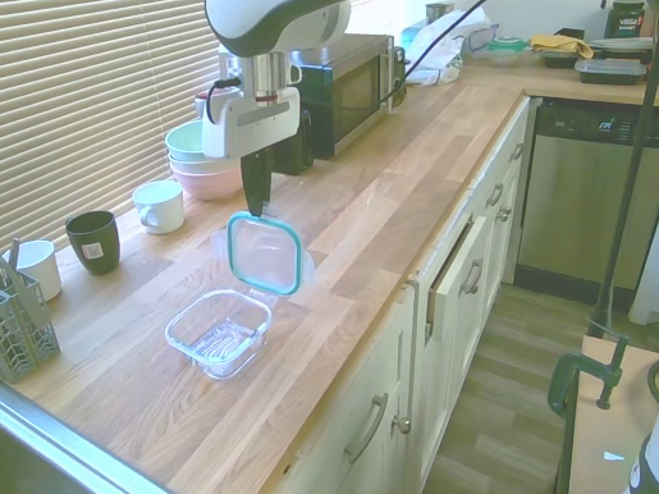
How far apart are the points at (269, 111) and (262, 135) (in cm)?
3.6
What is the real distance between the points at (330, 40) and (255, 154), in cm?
18.3
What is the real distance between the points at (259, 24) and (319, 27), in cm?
9.1
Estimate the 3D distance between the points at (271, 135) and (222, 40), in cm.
20.1
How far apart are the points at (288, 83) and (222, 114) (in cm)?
12.6
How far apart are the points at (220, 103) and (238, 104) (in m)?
0.027
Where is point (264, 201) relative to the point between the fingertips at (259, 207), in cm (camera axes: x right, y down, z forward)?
0.8, -0.9, -1.0
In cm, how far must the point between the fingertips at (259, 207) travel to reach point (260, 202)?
1.9
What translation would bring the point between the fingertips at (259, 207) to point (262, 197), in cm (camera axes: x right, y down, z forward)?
0.7, -1.5, -1.4
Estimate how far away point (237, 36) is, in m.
0.501
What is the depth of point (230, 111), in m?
0.602
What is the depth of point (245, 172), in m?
0.696
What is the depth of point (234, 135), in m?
0.616
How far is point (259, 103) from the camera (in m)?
0.650
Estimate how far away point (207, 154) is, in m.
0.614
